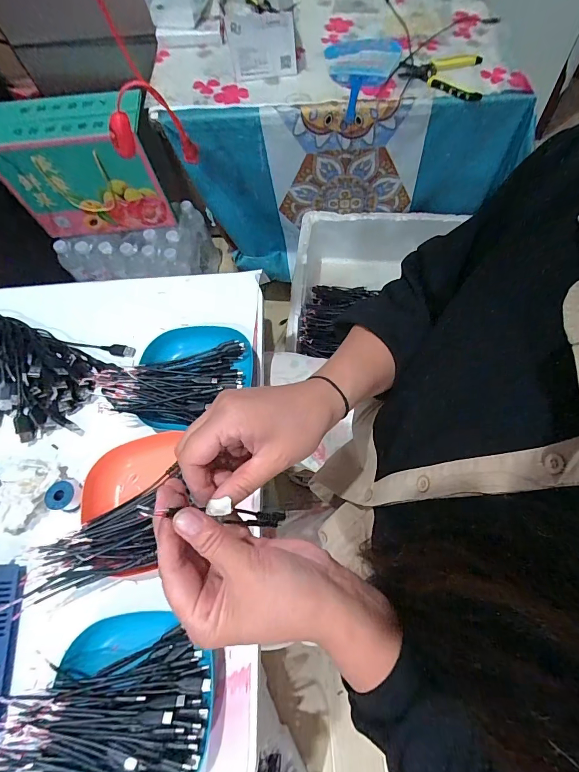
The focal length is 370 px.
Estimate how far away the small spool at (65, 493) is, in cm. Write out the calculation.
Endpoints: (43, 495), (81, 495)
True size ≈ 4.2 cm
Size in the image = 81 - 43 = 38 px
Depth = focal length × true size / size in the image = 370 × 4.2 / 38 = 40.9 cm
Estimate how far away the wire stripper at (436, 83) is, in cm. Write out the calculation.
Endpoints: (399, 64), (480, 64)
True size ≈ 15.7 cm
Size in the image = 480 - 399 = 81 px
Depth = focal length × true size / size in the image = 370 × 15.7 / 81 = 71.7 cm
